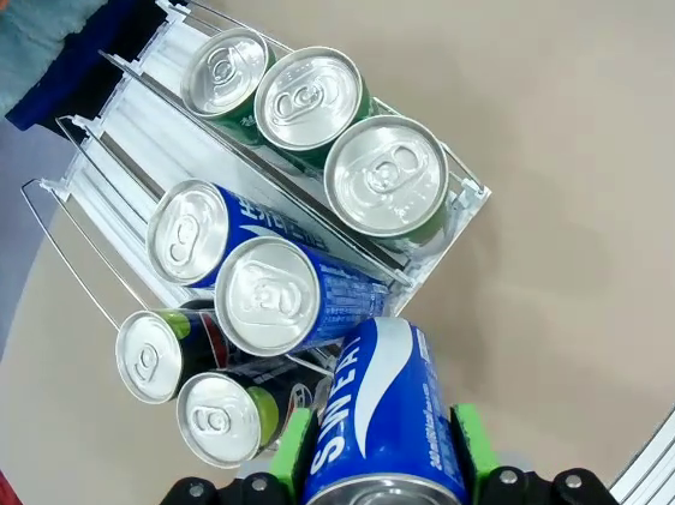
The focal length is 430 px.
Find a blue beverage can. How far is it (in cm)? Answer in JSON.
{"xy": [386, 500], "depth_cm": 10.1}
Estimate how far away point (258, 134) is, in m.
0.216
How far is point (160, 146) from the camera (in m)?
0.350
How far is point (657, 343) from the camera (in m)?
0.285
